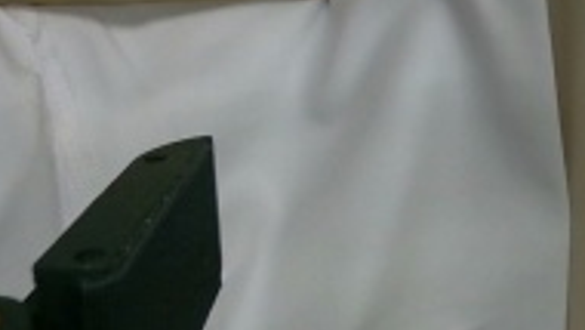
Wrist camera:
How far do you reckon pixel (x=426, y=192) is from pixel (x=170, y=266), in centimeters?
10.9
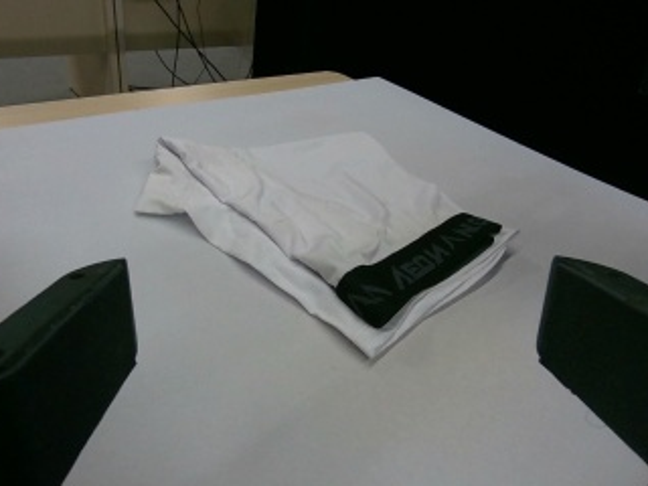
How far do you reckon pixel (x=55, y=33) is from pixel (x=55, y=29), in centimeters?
1.2
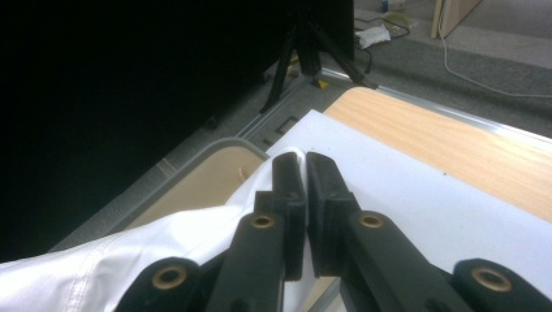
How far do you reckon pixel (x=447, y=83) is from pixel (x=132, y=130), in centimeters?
135.7
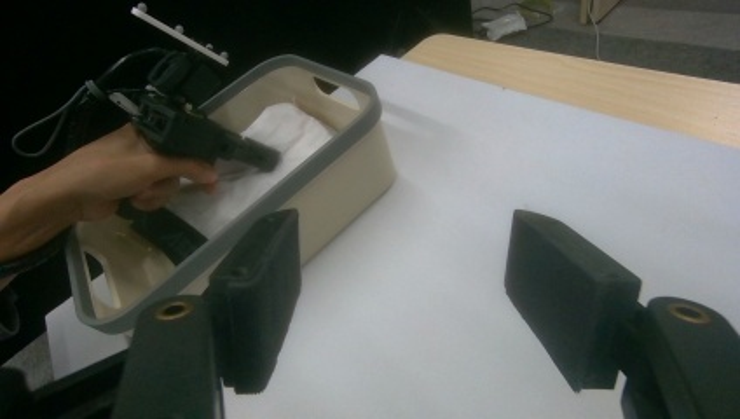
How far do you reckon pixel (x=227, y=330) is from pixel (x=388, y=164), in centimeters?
27.6
